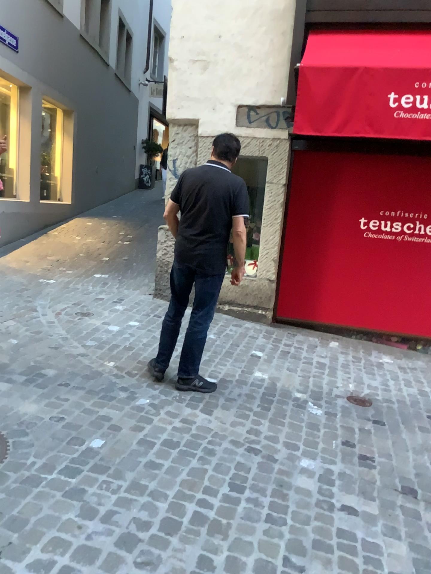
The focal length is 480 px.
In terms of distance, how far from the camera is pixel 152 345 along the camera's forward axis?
400 cm

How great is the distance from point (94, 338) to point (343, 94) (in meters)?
2.89

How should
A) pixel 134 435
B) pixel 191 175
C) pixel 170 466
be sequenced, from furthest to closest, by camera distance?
pixel 191 175
pixel 134 435
pixel 170 466

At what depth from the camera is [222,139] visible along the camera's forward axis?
2.97 meters

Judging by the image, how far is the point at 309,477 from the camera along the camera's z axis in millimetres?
2393

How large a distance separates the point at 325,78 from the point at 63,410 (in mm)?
3256

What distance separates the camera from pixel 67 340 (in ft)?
12.5

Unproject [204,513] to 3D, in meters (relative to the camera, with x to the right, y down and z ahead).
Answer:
(-0.04, 0.97, 1.98)

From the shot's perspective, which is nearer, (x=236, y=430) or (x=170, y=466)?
(x=170, y=466)

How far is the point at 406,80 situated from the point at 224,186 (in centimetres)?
204

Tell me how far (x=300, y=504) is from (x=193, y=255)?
1578mm

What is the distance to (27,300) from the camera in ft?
15.5

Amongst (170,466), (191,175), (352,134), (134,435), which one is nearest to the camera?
(170,466)

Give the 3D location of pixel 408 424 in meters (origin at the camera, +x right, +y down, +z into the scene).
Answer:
(1.29, 0.96, 3.18)

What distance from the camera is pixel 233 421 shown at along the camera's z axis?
2877mm

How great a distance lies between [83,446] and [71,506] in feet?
1.55

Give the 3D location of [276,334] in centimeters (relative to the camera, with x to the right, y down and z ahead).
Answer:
(62, 54, 479)

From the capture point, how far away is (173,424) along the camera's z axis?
8.96ft

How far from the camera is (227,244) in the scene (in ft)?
9.93

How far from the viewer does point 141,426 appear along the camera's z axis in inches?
104

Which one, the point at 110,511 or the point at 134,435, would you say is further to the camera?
the point at 134,435

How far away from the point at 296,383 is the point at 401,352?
175 cm
